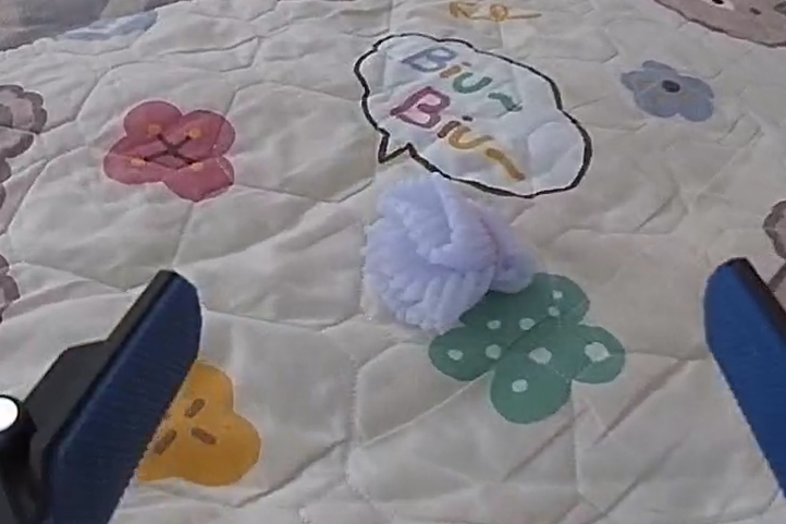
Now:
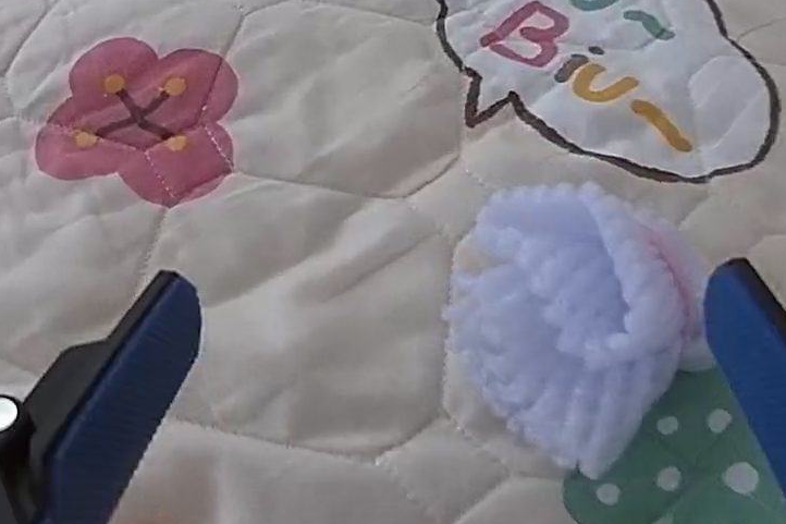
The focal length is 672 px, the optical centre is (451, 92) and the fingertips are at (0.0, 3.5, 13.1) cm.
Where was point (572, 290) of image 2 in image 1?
[424, 226]
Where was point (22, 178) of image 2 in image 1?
[97, 182]
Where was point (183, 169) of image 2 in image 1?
[203, 181]
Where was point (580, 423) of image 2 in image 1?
[431, 300]
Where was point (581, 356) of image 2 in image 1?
[428, 258]
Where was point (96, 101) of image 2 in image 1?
[143, 139]
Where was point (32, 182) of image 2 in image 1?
[105, 185]
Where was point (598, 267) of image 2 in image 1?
[440, 218]
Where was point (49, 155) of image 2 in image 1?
[114, 170]
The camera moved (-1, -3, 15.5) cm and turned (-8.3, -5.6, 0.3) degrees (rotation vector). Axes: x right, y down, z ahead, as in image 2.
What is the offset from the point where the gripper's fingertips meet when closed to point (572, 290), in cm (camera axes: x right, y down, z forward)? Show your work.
Match in image 1: (424, 226)
Lens distortion: small
Without the rotation = (424, 226) rotated by (8.3, 5.6, -0.3) degrees = (490, 127)
Shift in y = 127 - 290 = -163 px
Pixels from centre = 127 - 92 = 35 px
Depth = (focal length * move down - pixels from centre * move ahead) / shift = (672 * (-3) - 35 * 15.5) / (-163) = (-2016 - 542.5) / (-163) = -2558.5 / (-163) = 15.7 cm
Right of the camera ≈ 2.9 cm
Down from the camera ≈ 4.8 cm
Offset = (right, down, depth) - fingertips = (2.9, 4.8, 15.7) - (0.0, 3.5, 13.1) = (2.9, 1.3, 2.6) cm
Between the fingers? no
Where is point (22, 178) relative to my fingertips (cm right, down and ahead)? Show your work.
Match in image 1: (97, 182)
Lens distortion: too large to triangulate
Depth ≈ 20.3 cm
Right of the camera ≈ -15.4 cm
Down from the camera ≈ 3.1 cm
Offset = (right, down, depth) - fingertips = (-15.4, 3.1, 20.3) - (0.0, 3.5, 13.1) = (-15.4, -0.4, 7.2) cm
Between the fingers? no
